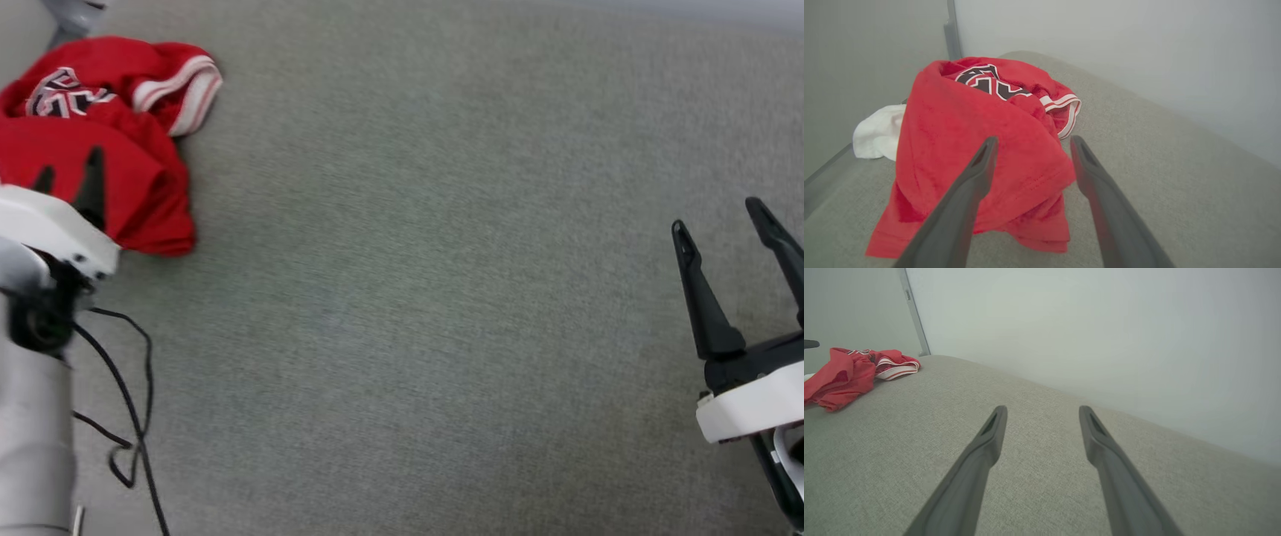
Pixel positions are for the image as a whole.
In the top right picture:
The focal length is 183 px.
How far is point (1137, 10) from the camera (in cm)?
38.2
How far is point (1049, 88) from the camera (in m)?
0.237
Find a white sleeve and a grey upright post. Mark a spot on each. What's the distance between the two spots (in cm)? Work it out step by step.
White sleeve: at (876, 134), depth: about 19.1 cm
Grey upright post: at (951, 33), depth: about 61.8 cm
Offset in the image plane: about 35.5 cm
Depth offset = 61.8 - 19.1 = 42.7 cm
Distance = sqrt(offset in the image plane^2 + depth offset^2) = sqrt(35.5^2 + 42.7^2) = 55.5 cm
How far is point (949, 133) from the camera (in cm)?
17.2
